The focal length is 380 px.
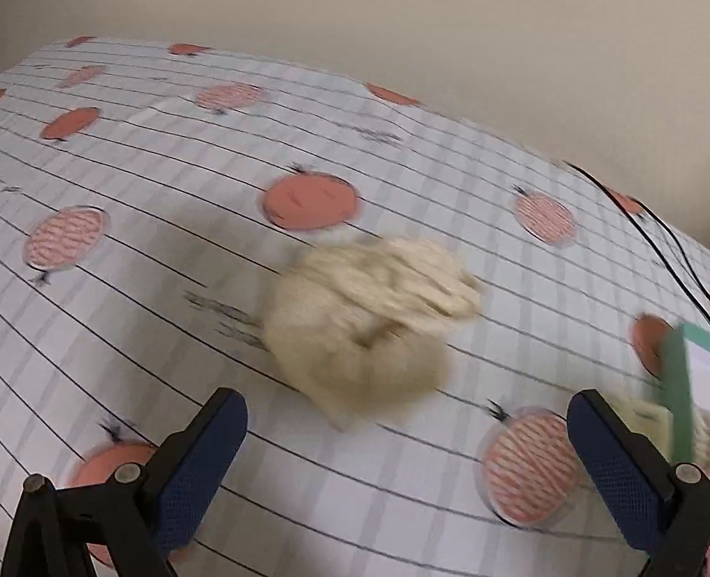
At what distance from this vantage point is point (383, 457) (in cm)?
16.5

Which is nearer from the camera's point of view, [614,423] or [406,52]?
[614,423]

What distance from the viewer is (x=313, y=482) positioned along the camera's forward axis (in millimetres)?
154

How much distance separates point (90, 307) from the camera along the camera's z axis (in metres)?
0.184

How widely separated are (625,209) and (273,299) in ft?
1.245

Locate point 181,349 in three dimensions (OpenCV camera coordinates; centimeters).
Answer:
(-9.0, 3.1, 18.1)

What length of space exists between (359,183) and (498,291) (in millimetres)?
129

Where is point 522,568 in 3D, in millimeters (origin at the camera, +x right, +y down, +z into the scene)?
(75, 136, 134)

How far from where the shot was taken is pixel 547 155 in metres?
0.370

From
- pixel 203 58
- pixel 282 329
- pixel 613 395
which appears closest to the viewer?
pixel 282 329

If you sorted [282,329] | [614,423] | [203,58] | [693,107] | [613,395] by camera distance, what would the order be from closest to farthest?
1. [614,423]
2. [282,329]
3. [613,395]
4. [693,107]
5. [203,58]

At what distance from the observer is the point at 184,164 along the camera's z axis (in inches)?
10.46

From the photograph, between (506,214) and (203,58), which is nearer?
(506,214)

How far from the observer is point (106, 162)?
0.843ft

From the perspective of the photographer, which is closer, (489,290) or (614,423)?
(614,423)

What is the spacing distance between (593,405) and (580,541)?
128mm

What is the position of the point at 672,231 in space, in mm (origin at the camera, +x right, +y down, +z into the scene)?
(380, -70, 341)

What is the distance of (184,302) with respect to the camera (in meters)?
0.197

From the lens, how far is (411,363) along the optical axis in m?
0.169

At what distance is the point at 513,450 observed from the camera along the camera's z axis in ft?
0.567

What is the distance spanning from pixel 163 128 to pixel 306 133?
5.27 inches

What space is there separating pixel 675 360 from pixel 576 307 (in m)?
0.089

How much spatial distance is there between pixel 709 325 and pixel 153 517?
17.26 inches
